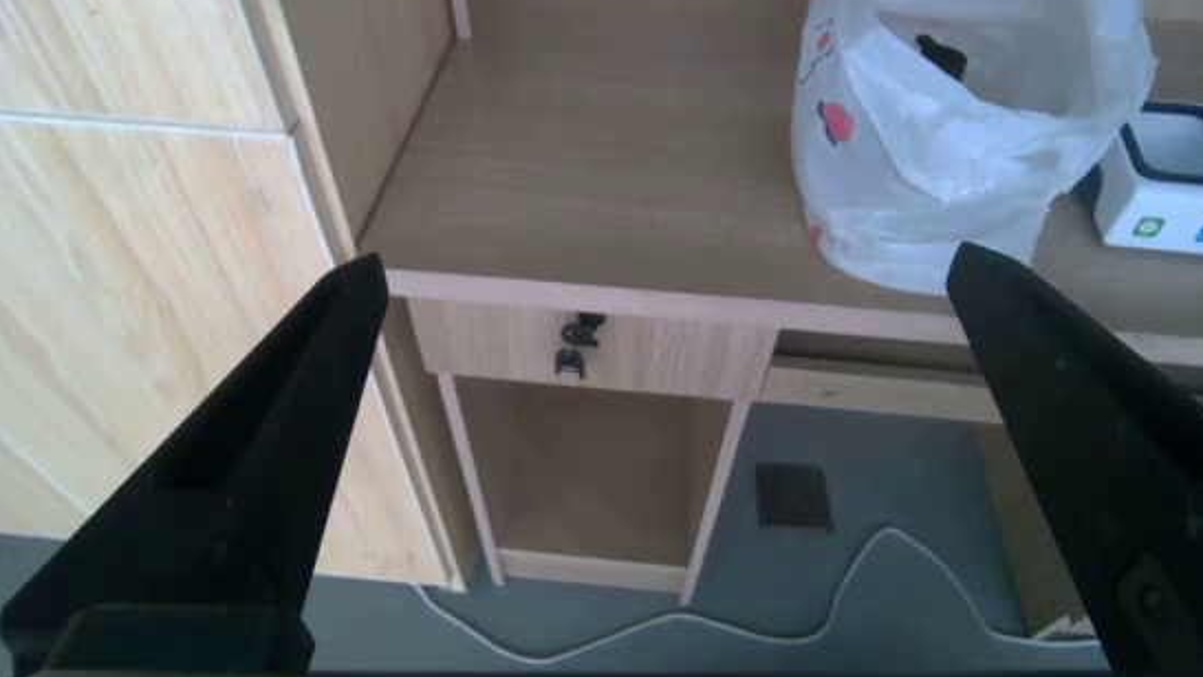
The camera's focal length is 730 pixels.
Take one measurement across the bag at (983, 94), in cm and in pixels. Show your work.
True size ≈ 23.3 cm
Endpoints: (796, 94), (1146, 94)
Size in pixels = 1146 - 796 = 350 px
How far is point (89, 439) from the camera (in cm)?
75.2
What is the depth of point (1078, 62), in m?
0.543
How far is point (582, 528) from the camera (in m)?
0.984
